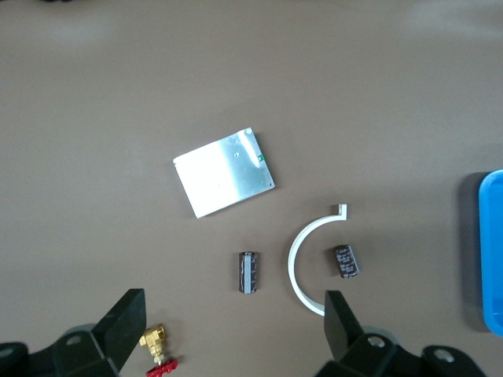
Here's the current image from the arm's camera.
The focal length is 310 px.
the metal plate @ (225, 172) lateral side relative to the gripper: left
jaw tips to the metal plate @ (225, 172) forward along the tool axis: 31 centimetres
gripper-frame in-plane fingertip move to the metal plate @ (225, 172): 3 centimetres left and 6 centimetres up
